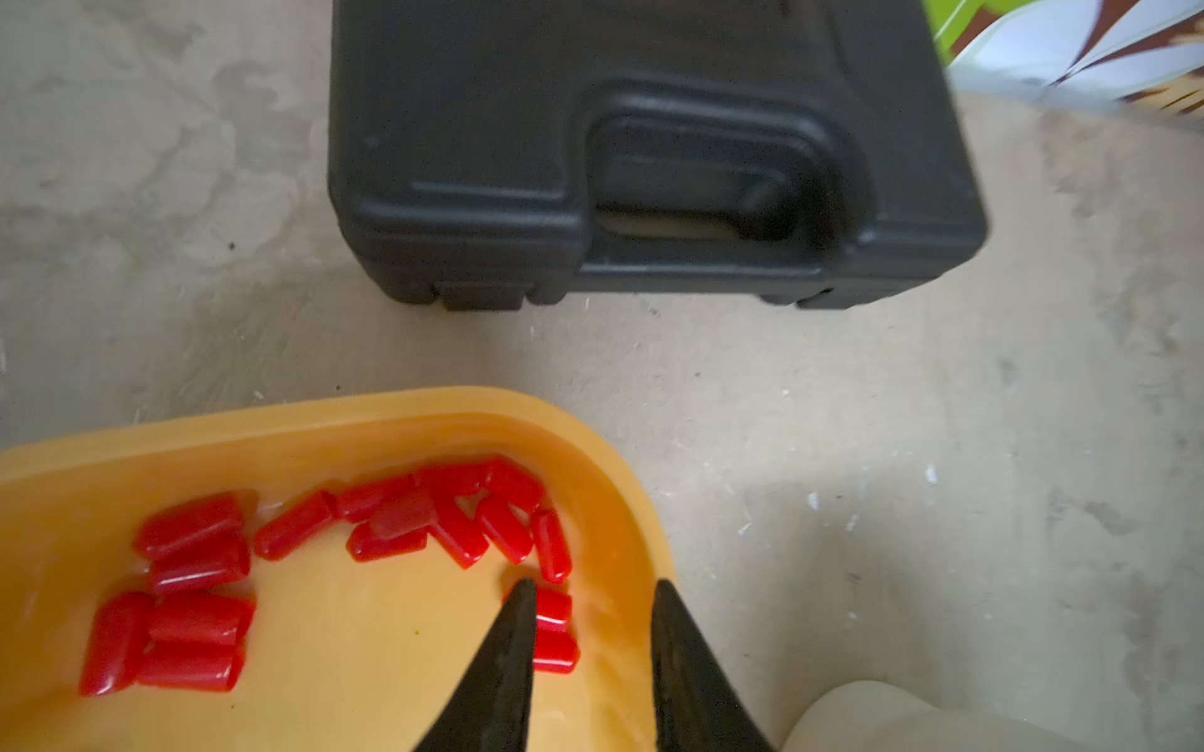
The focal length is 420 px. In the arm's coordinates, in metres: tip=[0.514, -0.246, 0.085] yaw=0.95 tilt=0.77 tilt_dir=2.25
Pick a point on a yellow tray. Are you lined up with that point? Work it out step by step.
Yellow tray: pixel (365, 635)
Going straight down, the gripper lands at: (559, 567)
Offset right in the picture ≈ -0.061 m
Offset up in the picture ≈ -0.018 m
Picture right, in the arm's axes = (cos(yaw), sin(yaw)) = (cos(0.95), sin(0.95)) = (0.582, 0.813)
Picture up, in the arm's axes = (-sin(yaw), cos(yaw)) = (-0.813, 0.582)
Move = offset right × picture right + offset up × picture up = -0.061 × (0.582, 0.813) + (-0.018) × (-0.813, 0.582) = (-0.021, -0.060) m
New position = tip + move = (0.514, -0.246) + (-0.021, -0.060) = (0.493, -0.306) m
Distance to move = √((-0.021)² + (-0.060)²) = 0.064 m
Lined up (within 0.02 m)? 0.064 ≥ 0.02, so no
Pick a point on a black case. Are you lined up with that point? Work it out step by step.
Black case: pixel (566, 145)
Going straight down, the gripper lands at: (559, 567)
Offset right in the picture ≈ -0.009 m
Offset up in the picture ≈ 0.113 m
Picture right, in the arm's axes = (cos(yaw), sin(yaw)) = (cos(0.95), sin(0.95)) = (0.582, 0.813)
Picture up, in the arm's axes = (-sin(yaw), cos(yaw)) = (-0.813, 0.582)
Move = offset right × picture right + offset up × picture up = -0.009 × (0.582, 0.813) + 0.113 × (-0.813, 0.582) = (-0.097, 0.058) m
New position = tip + move = (0.514, -0.246) + (-0.097, 0.058) = (0.417, -0.188) m
Distance to move = √((-0.097)² + 0.058²) = 0.113 m
Lined up (within 0.02 m)? 0.113 ≥ 0.02, so no
